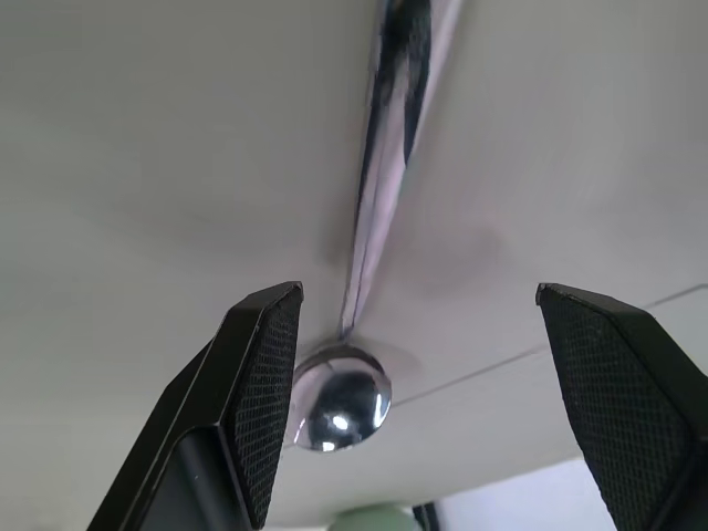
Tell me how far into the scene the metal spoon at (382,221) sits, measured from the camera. The depth is 9.6cm.
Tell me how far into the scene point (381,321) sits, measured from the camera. The depth is 13.6cm.
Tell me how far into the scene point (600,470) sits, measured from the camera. The depth is 7.6cm.
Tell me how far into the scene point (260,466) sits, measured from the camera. The depth is 6.9cm.
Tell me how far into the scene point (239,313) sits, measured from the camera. The depth is 7.4cm.
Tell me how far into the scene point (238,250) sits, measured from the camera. The depth is 10.4cm.
